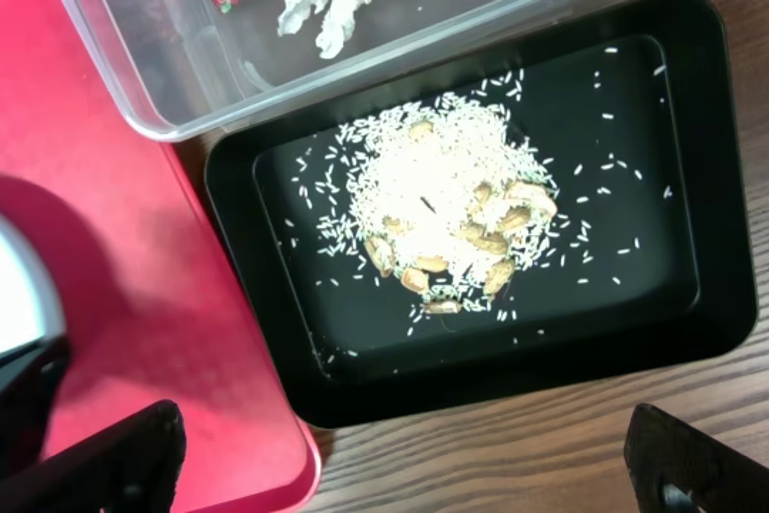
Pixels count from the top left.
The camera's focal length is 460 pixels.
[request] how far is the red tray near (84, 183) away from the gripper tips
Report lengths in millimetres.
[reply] 312 mm
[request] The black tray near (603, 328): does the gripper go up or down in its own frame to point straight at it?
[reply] down
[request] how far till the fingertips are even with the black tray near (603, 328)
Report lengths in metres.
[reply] 0.171 m
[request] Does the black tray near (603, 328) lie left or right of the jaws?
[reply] right
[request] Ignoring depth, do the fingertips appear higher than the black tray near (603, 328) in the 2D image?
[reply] no
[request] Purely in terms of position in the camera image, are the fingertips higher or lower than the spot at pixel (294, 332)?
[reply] lower
